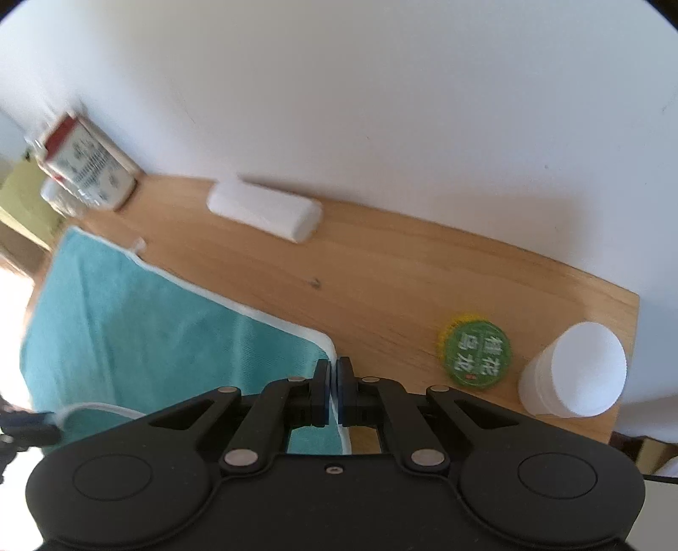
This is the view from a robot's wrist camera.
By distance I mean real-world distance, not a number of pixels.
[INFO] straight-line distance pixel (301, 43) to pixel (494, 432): 17.5 cm
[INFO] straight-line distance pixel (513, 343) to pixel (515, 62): 14.9 cm
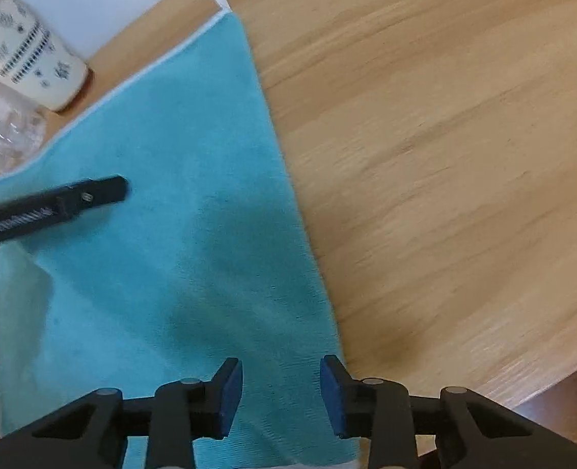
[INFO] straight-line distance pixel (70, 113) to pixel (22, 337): 23.5 cm
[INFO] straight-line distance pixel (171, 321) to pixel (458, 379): 15.3 cm
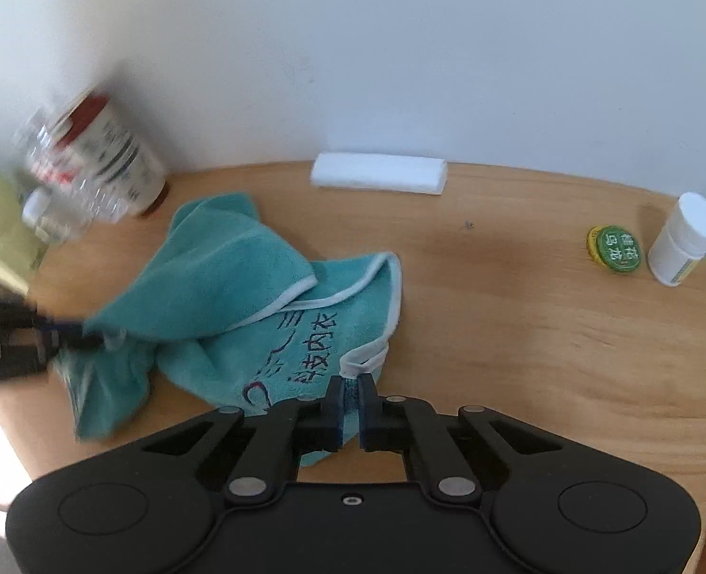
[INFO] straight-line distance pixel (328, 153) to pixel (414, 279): 15.8 cm
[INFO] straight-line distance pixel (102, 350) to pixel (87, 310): 16.9 cm
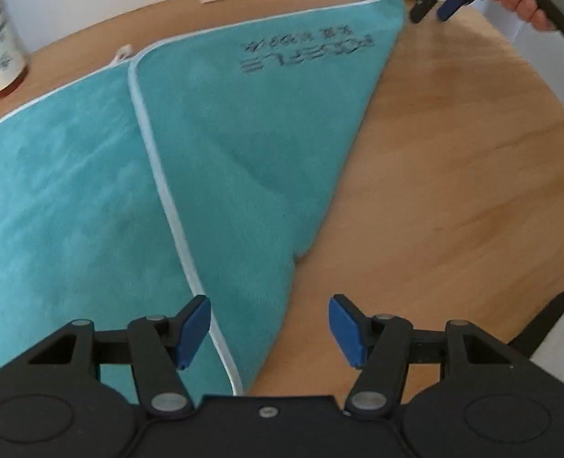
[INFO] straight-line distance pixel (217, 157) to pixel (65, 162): 14.0 cm
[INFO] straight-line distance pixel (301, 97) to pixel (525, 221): 22.6 cm
